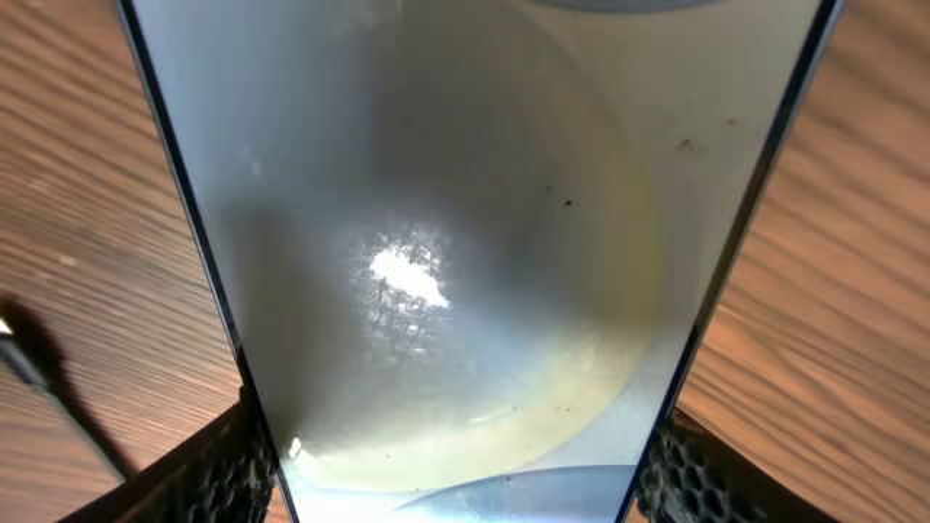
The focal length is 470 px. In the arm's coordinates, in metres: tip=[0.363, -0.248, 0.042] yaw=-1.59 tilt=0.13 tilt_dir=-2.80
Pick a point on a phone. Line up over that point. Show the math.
Phone: at (472, 167)
Where the gripper would land: (461, 429)
Error right in the picture ≈ 0.001 m
Error up in the picture ≈ 0.056 m
Picture right, in the arm's axes = (cos(yaw), sin(yaw)) = (cos(-1.59), sin(-1.59)) = (-0.019, -1.000)
Picture up, in the arm's axes = (-sin(yaw), cos(yaw)) = (1.000, -0.019)
Move = error right × picture right + error up × picture up = 0.001 × (-0.019, -1.000) + 0.056 × (1.000, -0.019) = (0.056, -0.002) m
New position = tip + move = (0.363, -0.248) + (0.056, -0.002) = (0.419, -0.250) m
Length of the move = √(0.056² + (-0.002)²) = 0.056 m
Already lined up (within 0.02 m)? 0.056 ≥ 0.02, so no
